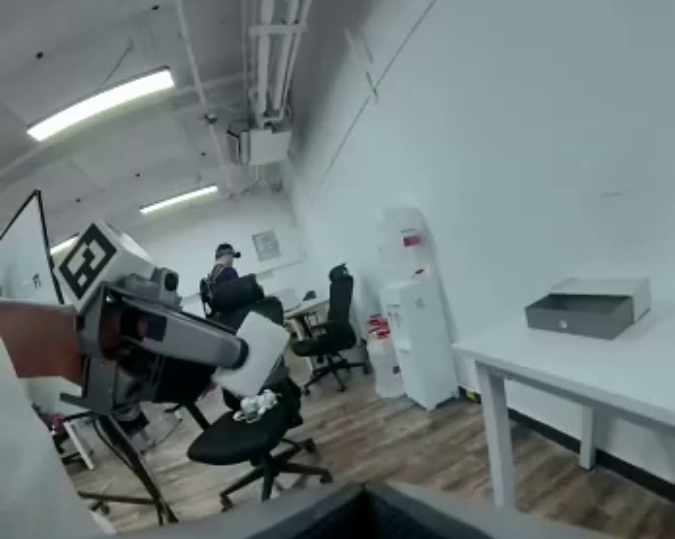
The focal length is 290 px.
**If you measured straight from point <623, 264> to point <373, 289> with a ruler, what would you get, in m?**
2.154m

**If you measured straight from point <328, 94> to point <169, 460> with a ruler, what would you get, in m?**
3.360m

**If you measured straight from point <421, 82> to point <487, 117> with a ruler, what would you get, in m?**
0.480m

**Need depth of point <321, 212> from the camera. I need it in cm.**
368.3cm

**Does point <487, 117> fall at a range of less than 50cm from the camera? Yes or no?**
no

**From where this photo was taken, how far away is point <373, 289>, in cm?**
273.0cm

